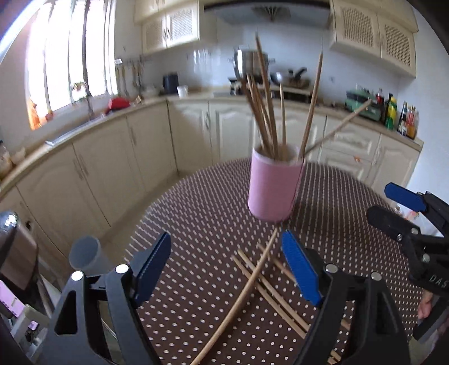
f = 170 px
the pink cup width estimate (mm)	75
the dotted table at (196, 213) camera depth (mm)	298
